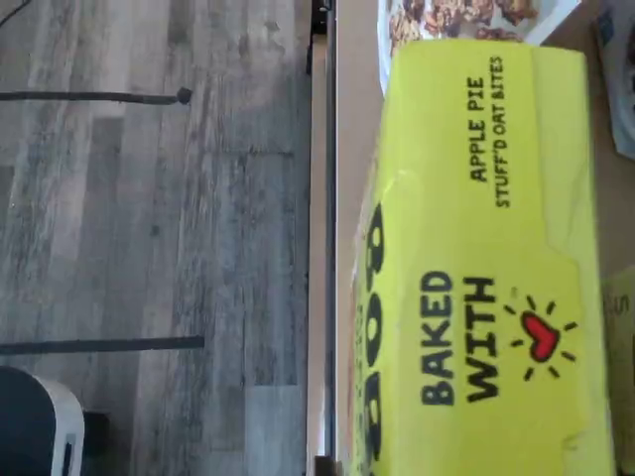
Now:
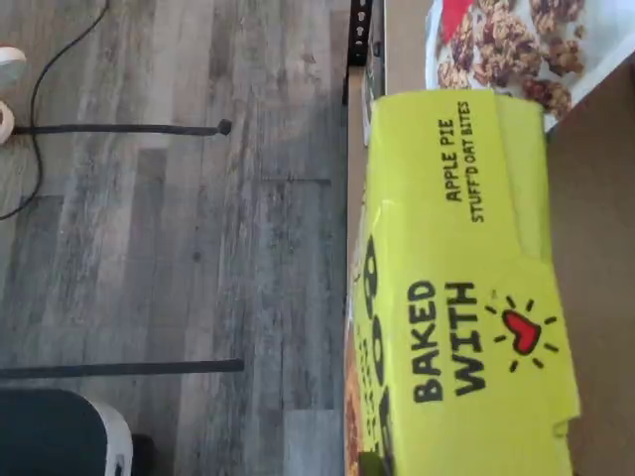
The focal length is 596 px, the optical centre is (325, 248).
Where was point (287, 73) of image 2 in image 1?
[249, 41]
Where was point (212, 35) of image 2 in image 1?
out of view
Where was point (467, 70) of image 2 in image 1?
[419, 21]
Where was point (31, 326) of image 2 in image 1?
out of view
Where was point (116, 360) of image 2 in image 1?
[71, 337]
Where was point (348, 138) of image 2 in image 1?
[312, 109]
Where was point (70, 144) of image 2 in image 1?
[21, 112]
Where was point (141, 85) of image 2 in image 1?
[96, 51]
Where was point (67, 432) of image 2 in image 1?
[13, 411]
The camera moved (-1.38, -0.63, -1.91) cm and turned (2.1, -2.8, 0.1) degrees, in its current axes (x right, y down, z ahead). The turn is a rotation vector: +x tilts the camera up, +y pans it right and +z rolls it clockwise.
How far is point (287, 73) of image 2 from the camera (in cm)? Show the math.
Same point in image 1: (249, 41)
Lens distortion: small
With the camera's turn undone = (249, 41) rotated by (-2.1, 2.8, -0.1) degrees = (279, 66)
Shift in x = 279 − 287 = -8 px, too small to triangulate
Depth by eye ≈ 123.1 cm
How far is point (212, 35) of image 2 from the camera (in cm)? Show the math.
Same point in image 1: out of view, so can't triangulate
Depth by eye ≈ 126.5 cm
